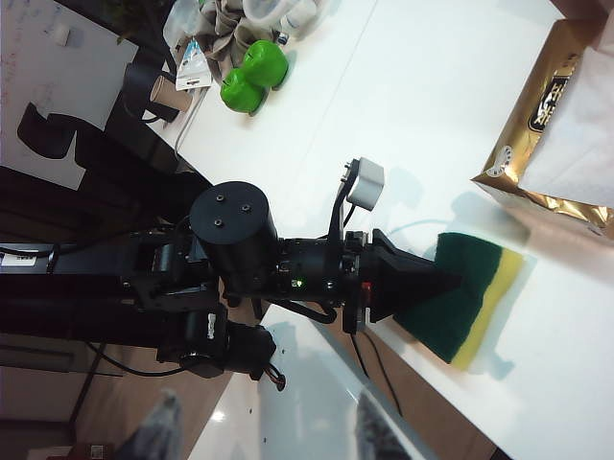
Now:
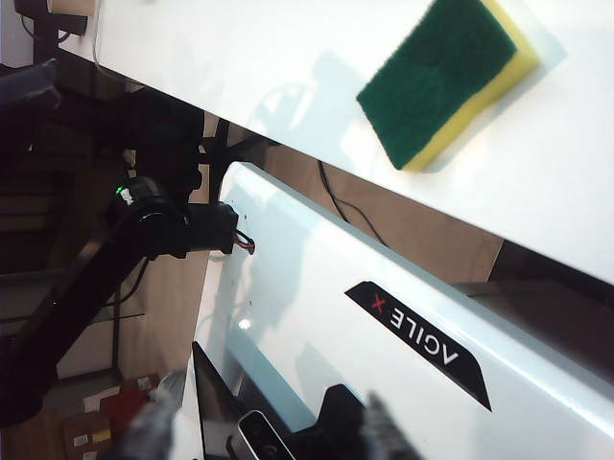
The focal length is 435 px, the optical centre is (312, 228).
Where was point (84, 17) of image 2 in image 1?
[176, 110]
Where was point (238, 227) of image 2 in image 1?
[272, 359]
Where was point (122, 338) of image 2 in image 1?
[89, 394]
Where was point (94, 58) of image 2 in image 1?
[175, 147]
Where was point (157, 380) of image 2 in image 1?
[110, 452]
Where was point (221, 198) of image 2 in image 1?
[262, 323]
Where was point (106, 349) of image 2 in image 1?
[70, 401]
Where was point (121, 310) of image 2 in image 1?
[100, 366]
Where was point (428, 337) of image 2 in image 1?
out of view
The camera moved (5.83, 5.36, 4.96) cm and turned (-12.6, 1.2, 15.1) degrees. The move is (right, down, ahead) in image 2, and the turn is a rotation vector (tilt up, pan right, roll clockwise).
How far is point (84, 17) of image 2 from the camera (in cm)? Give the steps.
In image 1: (176, 110)
Lens distortion: small
Without the rotation = (176, 110) rotated by (12.6, -1.2, -15.1) degrees = (113, 45)
Disparity in x = 113 − 84 = 29 px
Pixels from centre = 113 − 312 = -199 px
Depth = (focal length × move right − pixels from centre × move ahead) ÷ disparity = (435 × 5.83 − (-199) × 4.96) ÷ 29 = (2536.05 − (-987.04)) ÷ 29 = 3523.09 ÷ 29 = 121.5 cm
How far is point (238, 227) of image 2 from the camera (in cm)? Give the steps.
In image 1: (272, 359)
Lens distortion: small
Without the rotation = (272, 359) rotated by (12.6, -1.2, -15.1) degrees = (287, 268)
Disparity in x = 287 − 238 = 49 px
Pixels from centre = 287 − 312 = -25 px
Depth = (focal length × move right − pixels from centre × move ahead) ÷ disparity = (435 × 5.83 − (-25) × 4.96) ÷ 49 = (2536.05 − (-124)) ÷ 49 = 2660.05 ÷ 49 = 54.3 cm
